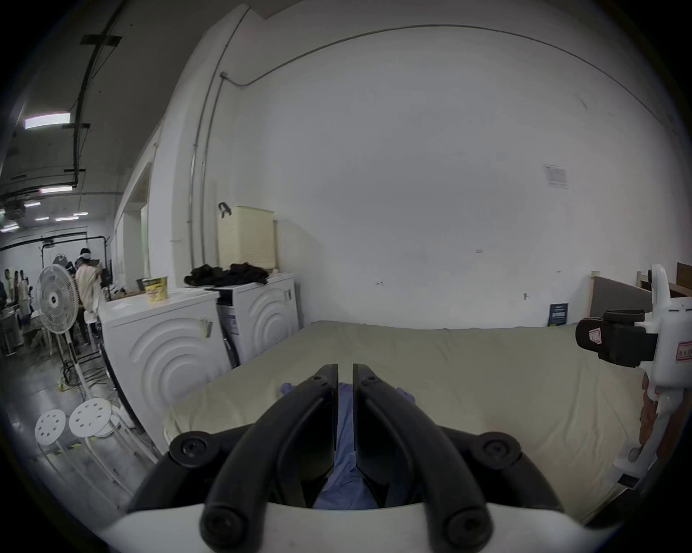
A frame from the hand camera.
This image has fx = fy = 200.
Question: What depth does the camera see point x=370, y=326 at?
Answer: It's roughly 127.5 cm from the lens.

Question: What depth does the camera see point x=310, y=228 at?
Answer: It's roughly 149.6 cm from the lens.

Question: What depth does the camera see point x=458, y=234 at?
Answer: It's roughly 111.5 cm from the lens.

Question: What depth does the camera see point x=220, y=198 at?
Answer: It's roughly 168.7 cm from the lens.

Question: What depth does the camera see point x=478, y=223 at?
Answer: It's roughly 105.7 cm from the lens.

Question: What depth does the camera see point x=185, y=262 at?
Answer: It's roughly 140.0 cm from the lens.

